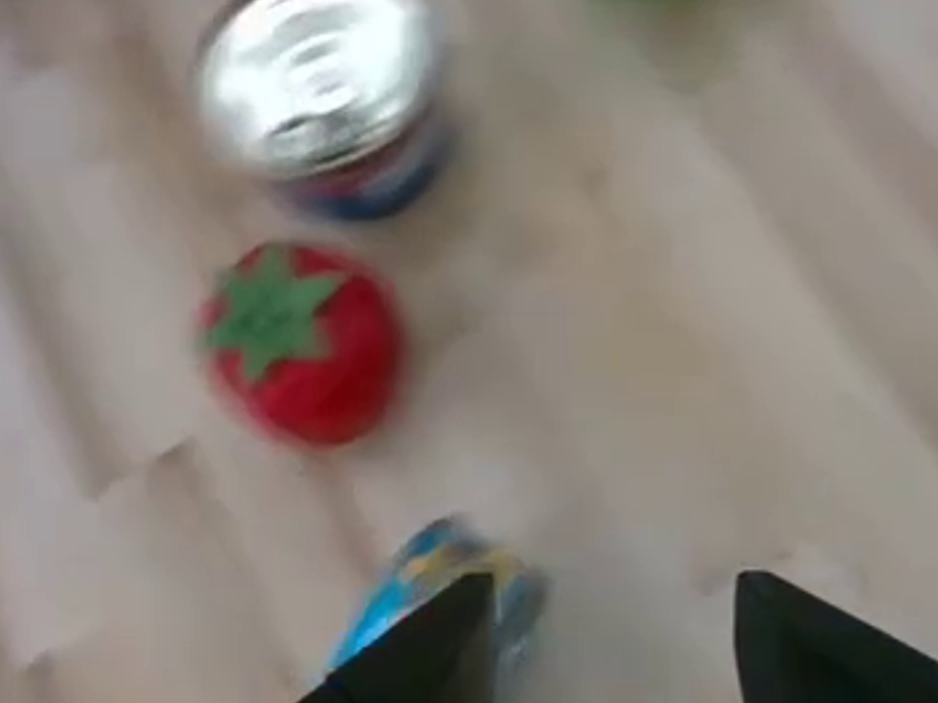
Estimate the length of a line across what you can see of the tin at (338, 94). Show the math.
Physical span ≈ 8.6 cm
Edges: (198, 94), (443, 94)
Span in the image = 443 − 198 = 245 px
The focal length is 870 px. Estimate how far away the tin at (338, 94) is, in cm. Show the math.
Distance = focal length × physical span ÷ span in the image = 870 × 8.6 ÷ 245 = 30.5 cm
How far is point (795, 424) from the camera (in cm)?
29.2
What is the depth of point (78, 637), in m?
0.304
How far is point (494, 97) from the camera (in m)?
0.336
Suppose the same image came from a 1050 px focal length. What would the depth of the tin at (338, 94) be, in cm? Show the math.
Distance = focal length × physical span ÷ span in the image = 1050 × 8.6 ÷ 245 = 36.9 cm
